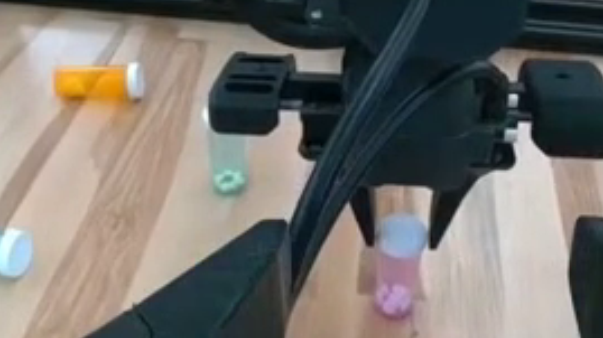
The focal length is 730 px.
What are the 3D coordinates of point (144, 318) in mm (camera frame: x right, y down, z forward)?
(-15, 15, 75)

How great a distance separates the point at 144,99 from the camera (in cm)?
57.1

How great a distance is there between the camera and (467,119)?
257 millimetres

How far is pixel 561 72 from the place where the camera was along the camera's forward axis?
0.33 metres

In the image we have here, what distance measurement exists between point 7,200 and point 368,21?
1.136 ft

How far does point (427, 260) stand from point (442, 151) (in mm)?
200

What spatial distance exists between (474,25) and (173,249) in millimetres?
288

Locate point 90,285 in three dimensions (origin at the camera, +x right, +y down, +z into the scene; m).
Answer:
(-0.120, 0.067, 0.436)

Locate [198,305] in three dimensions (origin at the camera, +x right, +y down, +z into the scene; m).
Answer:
(-0.010, 0.014, 0.078)

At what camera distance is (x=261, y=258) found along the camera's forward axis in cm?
9.1

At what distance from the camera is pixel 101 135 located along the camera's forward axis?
1.765ft

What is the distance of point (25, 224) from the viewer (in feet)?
1.55

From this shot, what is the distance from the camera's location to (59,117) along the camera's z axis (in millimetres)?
553

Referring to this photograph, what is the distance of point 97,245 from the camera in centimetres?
46.0

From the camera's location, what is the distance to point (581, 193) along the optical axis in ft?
1.62
